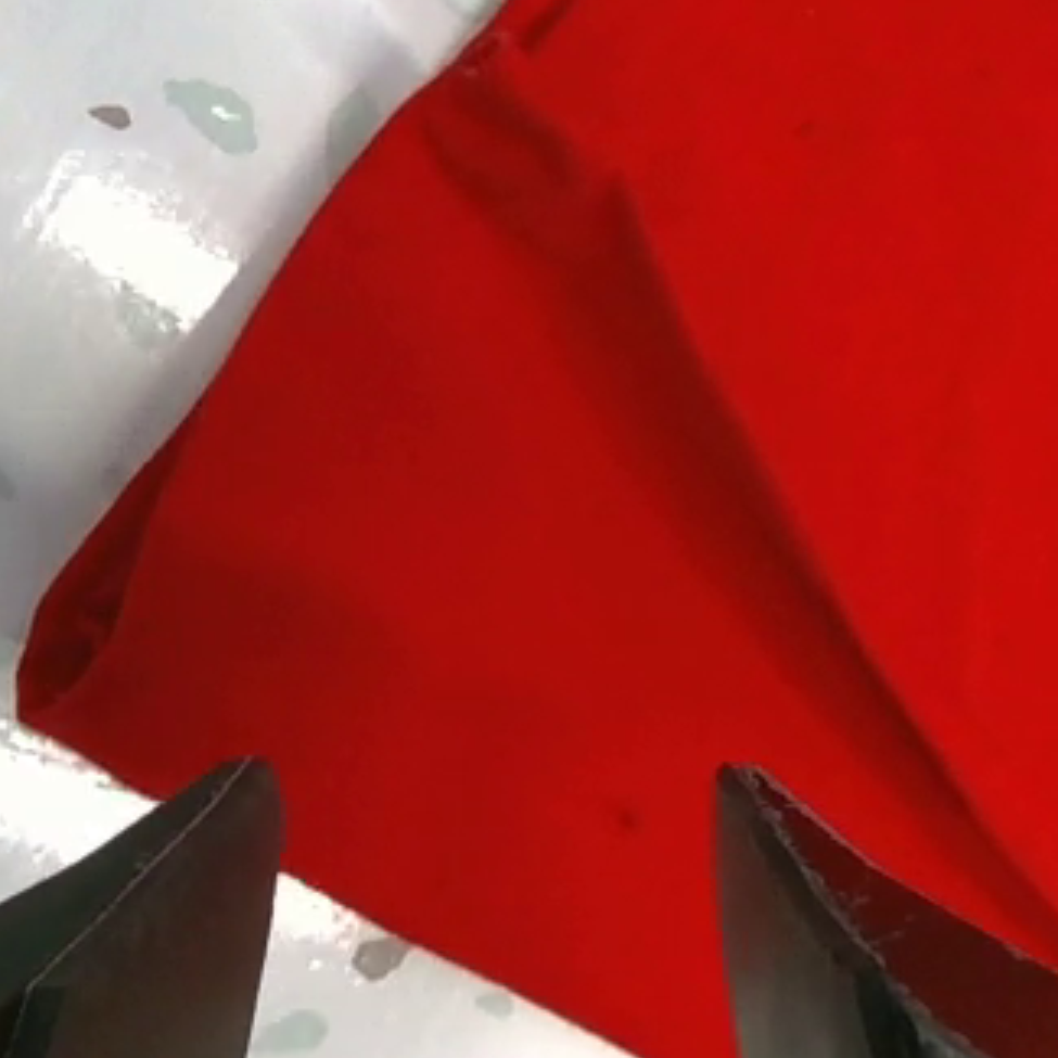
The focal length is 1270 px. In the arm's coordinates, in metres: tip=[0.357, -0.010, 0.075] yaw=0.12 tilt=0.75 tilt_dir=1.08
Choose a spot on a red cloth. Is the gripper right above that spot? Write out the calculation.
Red cloth: pixel (942, 346)
Where the gripper would land: (315, 644)
Error right in the image: about 0.131 m
Error up in the image: about 0.043 m
Image right, in the arm's axes = (cos(yaw), sin(yaw)) = (cos(0.12), sin(0.12)) = (0.993, 0.120)
Image up, in the arm's axes = (-sin(yaw), cos(yaw)) = (-0.120, 0.993)
Move = error right * image right + error up * image up = 0.131 * (0.993, 0.120) + 0.043 * (-0.120, 0.993) = (0.125, 0.058) m
New position = tip + move = (0.357, -0.010) + (0.125, 0.058) = (0.482, 0.048) m
Length of the move = sqrt(0.125^2 + 0.058^2) = 0.138 m
Lined up (within 0.02 m)? 0.138 >= 0.02, so no
